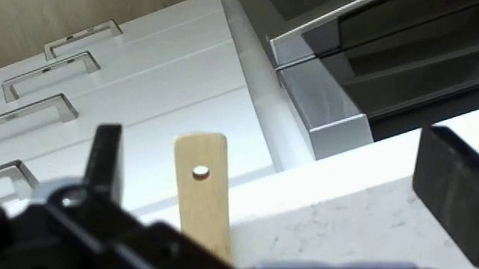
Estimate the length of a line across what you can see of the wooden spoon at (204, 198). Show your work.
Actual span ≈ 2.4 cm
Opposite edges: (178, 200), (228, 197)
Span in pixels = √((228 - 178)² + (200 - 197)²) = 50 px
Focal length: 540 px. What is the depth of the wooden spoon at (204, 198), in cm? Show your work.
Depth = focal length × actual span / span in pixels = 540 × 2.4 / 50 = 25.9 cm
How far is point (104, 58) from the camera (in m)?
0.85
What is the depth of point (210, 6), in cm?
93.4
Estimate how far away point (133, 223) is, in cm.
10.1
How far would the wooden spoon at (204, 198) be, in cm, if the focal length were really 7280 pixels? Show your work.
Depth = focal length × actual span / span in pixels = 7280 × 2.4 / 50 = 349.4 cm
